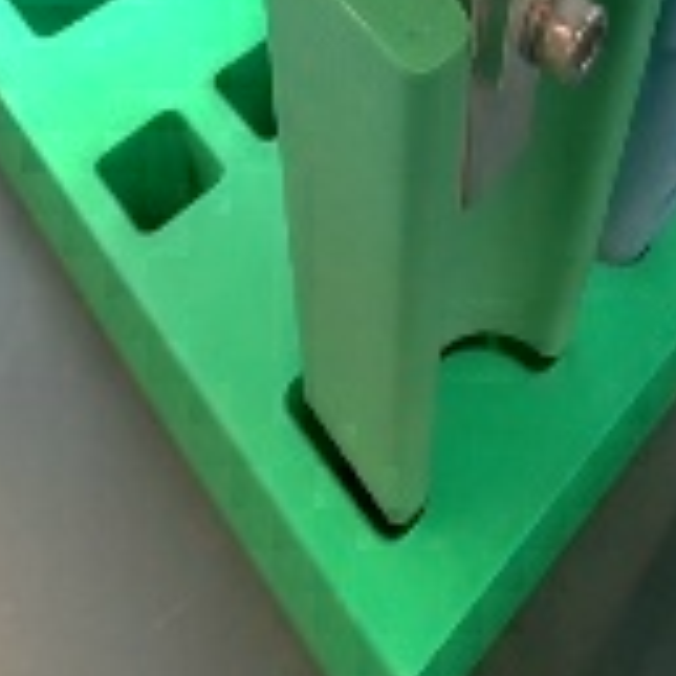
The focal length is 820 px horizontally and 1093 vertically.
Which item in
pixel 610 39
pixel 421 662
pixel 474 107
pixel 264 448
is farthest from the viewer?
pixel 264 448

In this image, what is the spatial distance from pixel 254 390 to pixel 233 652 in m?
0.057

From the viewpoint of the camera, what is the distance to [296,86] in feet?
0.419

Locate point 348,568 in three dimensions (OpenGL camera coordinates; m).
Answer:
(0.002, -0.036, -0.173)

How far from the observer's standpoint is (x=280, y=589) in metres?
0.210

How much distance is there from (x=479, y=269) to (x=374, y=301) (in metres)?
0.039

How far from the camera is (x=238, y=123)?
9.05 inches

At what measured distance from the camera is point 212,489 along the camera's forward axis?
227mm

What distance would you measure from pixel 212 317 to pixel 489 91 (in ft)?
0.338

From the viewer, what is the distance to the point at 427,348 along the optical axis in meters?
0.143

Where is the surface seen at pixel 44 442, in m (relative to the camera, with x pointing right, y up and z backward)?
(-0.084, -0.022, -0.242)

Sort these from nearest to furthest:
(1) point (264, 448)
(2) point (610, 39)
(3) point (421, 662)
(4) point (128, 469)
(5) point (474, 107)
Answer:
(5) point (474, 107), (2) point (610, 39), (3) point (421, 662), (1) point (264, 448), (4) point (128, 469)

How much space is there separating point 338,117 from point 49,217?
0.153 m

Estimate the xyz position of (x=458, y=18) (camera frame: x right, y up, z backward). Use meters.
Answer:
(0.016, 0.032, -0.105)

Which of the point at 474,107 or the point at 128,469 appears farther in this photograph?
the point at 128,469

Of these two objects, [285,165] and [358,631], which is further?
[358,631]

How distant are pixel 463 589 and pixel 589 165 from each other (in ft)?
0.229

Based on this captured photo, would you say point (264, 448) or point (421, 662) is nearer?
point (421, 662)

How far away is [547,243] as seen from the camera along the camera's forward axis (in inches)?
6.75

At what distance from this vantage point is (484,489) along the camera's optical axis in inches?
7.12

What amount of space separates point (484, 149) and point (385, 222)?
0.057 ft

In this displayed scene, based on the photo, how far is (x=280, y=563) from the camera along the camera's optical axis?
0.198 m

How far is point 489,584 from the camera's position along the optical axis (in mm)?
173
